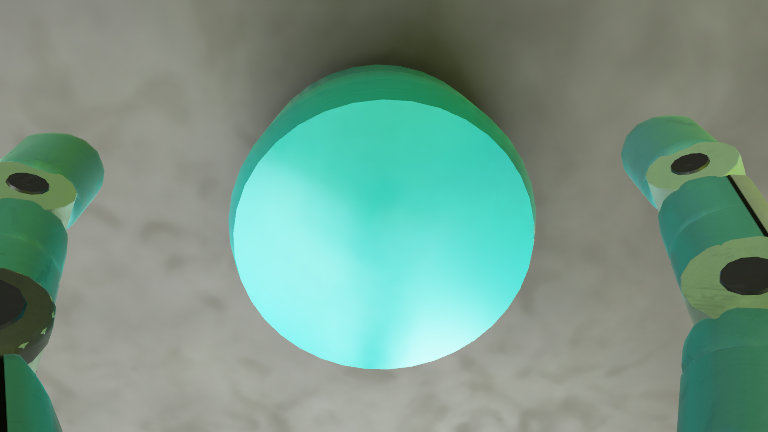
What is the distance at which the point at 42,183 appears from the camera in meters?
0.09

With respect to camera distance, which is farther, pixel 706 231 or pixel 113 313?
pixel 113 313

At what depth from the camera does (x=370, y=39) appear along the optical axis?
7.23 inches

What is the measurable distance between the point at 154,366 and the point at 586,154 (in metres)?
0.23

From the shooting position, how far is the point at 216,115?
0.19 m

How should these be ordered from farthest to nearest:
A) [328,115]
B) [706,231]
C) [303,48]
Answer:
[303,48] → [328,115] → [706,231]

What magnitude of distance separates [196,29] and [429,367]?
0.19 m

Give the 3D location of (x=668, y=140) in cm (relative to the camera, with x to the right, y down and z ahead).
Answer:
(6.1, -1.6, 10.2)

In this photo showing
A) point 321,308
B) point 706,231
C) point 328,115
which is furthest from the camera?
point 321,308

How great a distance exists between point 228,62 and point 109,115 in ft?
0.18

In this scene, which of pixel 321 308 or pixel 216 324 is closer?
pixel 321 308

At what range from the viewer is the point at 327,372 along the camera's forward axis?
24.7 centimetres

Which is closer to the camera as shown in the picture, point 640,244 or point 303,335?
point 303,335

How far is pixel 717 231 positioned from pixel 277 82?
15.8 cm

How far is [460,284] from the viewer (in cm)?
15.4

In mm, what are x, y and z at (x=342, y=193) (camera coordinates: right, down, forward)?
(-12, -7, 140)

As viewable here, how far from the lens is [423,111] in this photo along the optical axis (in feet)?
0.44

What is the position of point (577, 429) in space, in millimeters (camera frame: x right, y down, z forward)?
(110, 122, 271)

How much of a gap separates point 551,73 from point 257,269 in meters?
0.14

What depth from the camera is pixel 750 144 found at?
208 millimetres

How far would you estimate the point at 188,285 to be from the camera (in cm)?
22.3

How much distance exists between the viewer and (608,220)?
21.9 centimetres

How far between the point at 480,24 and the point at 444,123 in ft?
0.23
